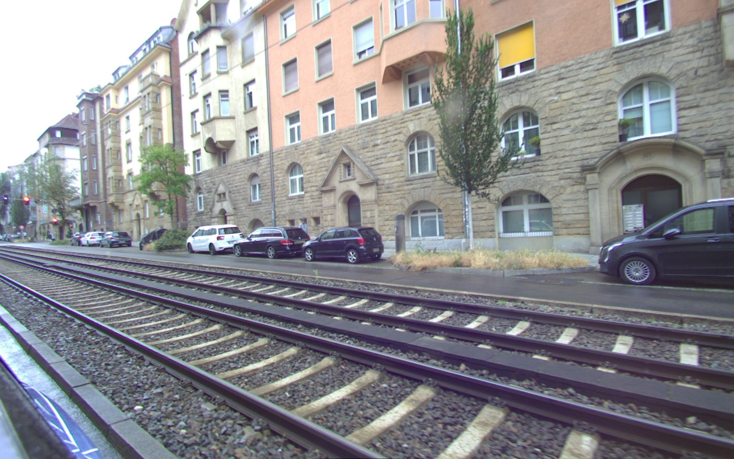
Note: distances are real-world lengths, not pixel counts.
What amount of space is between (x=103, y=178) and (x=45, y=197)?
23.6 ft

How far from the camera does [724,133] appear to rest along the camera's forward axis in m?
11.2

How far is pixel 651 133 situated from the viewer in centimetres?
1267

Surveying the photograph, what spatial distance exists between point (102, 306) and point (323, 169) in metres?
15.3

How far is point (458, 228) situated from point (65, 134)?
3116 inches

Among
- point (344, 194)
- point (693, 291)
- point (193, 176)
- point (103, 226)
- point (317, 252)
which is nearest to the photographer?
point (693, 291)

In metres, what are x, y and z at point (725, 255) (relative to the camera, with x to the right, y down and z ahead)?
(7.50, 0.54, 7.86)

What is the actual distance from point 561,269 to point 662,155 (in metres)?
5.34

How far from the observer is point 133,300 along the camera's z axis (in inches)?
346

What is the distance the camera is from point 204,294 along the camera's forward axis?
848 cm

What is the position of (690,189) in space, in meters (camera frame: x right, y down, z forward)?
(10.25, -1.18, 11.87)

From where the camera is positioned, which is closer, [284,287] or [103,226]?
[284,287]

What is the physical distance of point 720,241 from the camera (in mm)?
7911

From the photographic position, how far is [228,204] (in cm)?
2912

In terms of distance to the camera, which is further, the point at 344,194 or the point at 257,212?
the point at 257,212

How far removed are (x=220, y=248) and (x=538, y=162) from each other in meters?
16.5

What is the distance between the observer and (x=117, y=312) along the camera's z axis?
7824mm

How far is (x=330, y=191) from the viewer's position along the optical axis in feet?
71.3

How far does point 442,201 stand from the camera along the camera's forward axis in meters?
17.4

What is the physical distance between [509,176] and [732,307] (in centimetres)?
965

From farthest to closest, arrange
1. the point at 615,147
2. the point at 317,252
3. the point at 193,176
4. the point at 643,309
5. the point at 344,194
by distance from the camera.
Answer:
the point at 193,176, the point at 344,194, the point at 317,252, the point at 615,147, the point at 643,309

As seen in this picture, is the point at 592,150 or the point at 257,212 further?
the point at 257,212

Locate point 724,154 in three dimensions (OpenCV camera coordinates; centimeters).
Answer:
(1053, -207, 1105)
